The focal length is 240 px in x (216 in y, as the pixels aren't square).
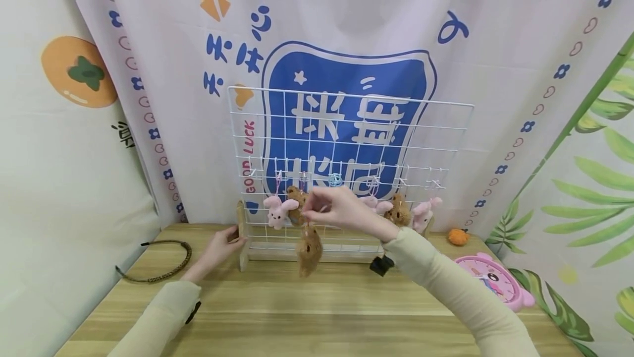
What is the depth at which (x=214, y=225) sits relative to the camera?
0.750 m

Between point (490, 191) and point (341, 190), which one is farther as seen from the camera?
point (490, 191)

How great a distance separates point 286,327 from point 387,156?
502mm

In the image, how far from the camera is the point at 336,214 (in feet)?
1.194

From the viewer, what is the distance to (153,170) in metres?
0.636

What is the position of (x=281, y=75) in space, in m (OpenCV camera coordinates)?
(-0.096, -0.253, 0.526)

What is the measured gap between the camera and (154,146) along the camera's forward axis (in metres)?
0.635

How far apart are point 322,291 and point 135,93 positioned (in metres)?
0.682

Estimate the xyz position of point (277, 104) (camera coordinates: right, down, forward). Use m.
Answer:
(-0.110, -0.193, 0.558)

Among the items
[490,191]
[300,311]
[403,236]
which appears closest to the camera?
[403,236]

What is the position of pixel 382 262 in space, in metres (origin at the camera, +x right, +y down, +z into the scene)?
(0.088, 0.140, 0.362)

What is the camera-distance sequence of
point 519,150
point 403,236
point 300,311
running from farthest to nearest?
point 519,150 → point 300,311 → point 403,236

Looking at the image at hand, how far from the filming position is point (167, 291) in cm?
40.7

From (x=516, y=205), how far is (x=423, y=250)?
54.3 centimetres

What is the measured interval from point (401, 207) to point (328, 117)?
28.6cm

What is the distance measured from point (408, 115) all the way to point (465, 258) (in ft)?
1.557

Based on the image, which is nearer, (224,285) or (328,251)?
(224,285)

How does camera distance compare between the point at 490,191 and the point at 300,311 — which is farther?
the point at 490,191

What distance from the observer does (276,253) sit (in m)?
0.634

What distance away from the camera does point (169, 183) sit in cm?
70.3

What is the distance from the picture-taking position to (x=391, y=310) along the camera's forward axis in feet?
1.747

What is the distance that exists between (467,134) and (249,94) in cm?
53.5

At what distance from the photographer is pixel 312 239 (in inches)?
16.69
